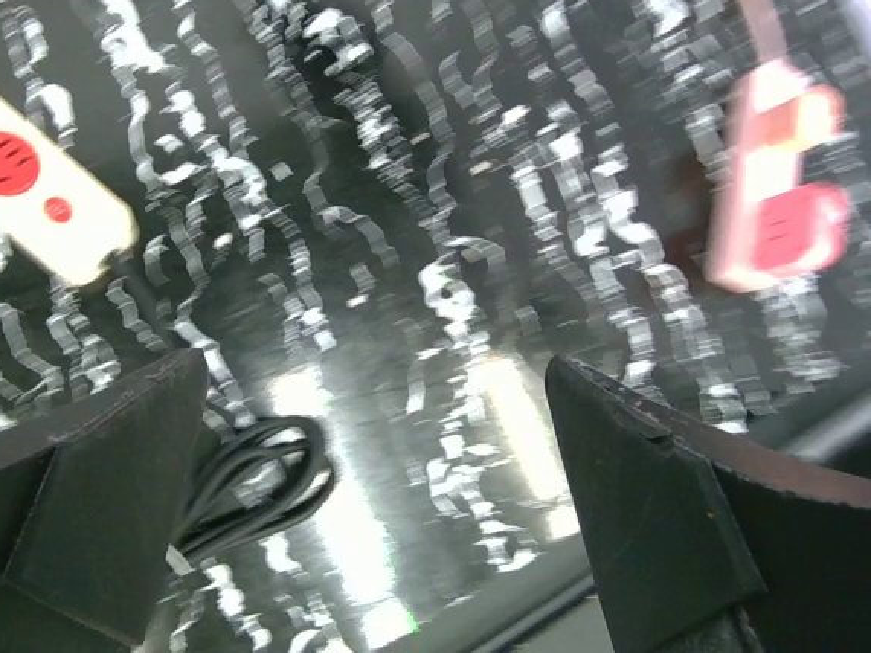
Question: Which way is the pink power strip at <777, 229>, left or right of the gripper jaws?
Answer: Pretty sure it's right.

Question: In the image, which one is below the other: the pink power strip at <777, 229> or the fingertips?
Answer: The fingertips appear below the pink power strip at <777, 229> in the image.

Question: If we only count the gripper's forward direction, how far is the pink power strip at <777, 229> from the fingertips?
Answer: 24.3 centimetres ahead.

